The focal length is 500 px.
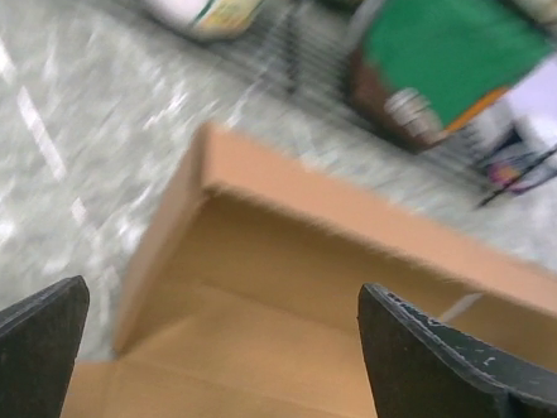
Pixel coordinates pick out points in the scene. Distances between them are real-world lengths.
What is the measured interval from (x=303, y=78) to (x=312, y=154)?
3.43 inches

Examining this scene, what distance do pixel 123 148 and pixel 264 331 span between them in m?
0.13

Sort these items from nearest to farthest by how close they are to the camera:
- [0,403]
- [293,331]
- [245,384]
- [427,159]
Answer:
[0,403] < [245,384] < [293,331] < [427,159]

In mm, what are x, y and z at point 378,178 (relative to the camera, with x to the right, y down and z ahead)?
(79, -24, 406)

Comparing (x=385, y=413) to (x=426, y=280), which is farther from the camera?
(x=426, y=280)

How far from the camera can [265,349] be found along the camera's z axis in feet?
0.84

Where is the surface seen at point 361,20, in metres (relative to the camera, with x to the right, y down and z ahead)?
(0.073, -0.167, 0.454)

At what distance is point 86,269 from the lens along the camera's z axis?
229 mm

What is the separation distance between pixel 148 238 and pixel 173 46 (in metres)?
0.21

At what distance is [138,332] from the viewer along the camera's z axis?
0.22m

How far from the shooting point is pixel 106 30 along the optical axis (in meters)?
0.34

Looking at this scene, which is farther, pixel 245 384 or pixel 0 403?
pixel 245 384

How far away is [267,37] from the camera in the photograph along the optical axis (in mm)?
437

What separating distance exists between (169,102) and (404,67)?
186mm

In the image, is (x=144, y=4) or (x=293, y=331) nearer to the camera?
(x=293, y=331)

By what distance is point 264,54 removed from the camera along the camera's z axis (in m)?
0.42

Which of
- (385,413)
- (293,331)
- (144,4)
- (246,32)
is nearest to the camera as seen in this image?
(385,413)

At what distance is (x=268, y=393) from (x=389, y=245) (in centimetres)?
10.5

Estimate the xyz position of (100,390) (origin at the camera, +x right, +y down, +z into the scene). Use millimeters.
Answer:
(-76, 77, 201)

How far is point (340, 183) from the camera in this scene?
0.21 meters

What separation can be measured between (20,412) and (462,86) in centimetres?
37.6

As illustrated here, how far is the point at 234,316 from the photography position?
25.8 centimetres

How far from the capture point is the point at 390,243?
193 mm
